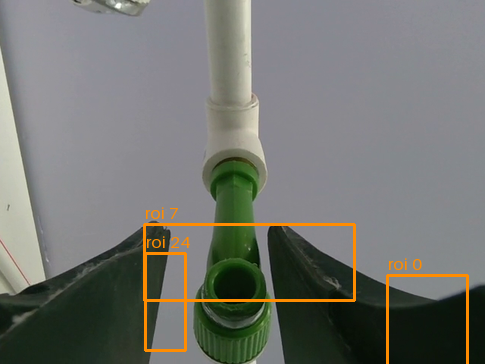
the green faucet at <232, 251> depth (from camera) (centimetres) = 12.9
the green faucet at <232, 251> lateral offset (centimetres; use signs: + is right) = +0.6
